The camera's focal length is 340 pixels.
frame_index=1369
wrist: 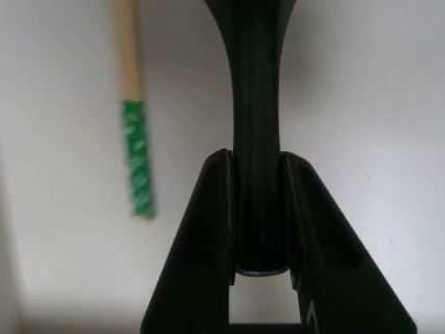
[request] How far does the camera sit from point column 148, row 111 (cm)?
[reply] Its depth is about 21.9 cm.
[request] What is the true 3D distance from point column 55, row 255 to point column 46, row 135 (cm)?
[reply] I get 8.8 cm.
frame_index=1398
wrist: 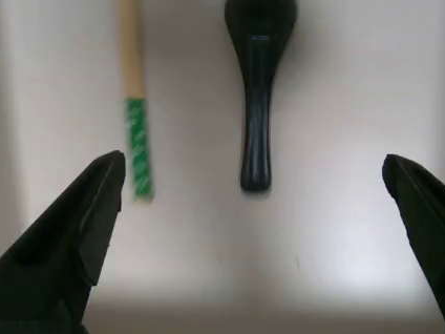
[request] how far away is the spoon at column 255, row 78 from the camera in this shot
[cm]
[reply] Estimated at 23.1 cm.
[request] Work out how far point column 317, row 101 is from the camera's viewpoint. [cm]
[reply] 24.2 cm, roughly.
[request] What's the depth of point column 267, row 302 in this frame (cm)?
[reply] Point column 267, row 302 sits about 27.7 cm away.
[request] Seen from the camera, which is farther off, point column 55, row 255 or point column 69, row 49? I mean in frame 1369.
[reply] Point column 55, row 255 lies farther out.
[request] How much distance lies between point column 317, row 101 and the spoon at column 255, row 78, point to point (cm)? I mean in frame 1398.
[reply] Around 4.8 cm.
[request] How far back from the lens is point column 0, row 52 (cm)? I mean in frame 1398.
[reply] About 24.3 cm.
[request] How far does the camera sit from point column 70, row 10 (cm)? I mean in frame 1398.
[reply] Maybe 24.4 cm.
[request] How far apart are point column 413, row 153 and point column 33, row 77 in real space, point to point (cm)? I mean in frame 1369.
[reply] ~24.1 cm
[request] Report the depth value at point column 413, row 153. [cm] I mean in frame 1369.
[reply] Roughly 20.7 cm.
